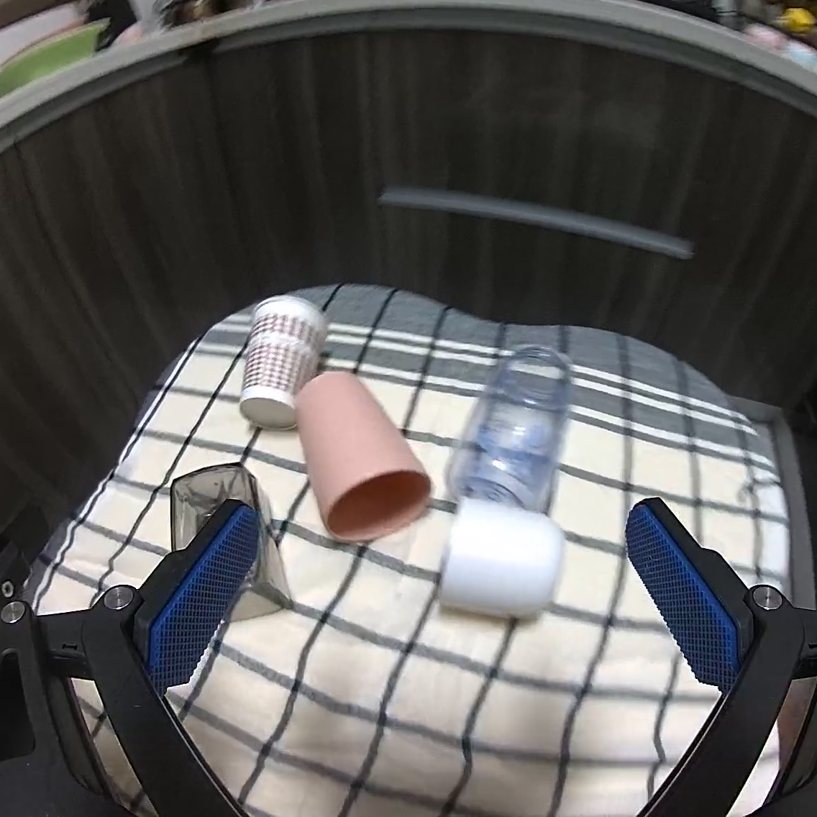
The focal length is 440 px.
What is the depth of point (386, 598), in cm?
26.7
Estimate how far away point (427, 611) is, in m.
0.26
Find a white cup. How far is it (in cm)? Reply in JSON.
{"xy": [500, 559], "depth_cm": 22.6}
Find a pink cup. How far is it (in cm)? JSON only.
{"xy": [360, 458], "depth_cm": 26.3}
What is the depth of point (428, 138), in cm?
70.2
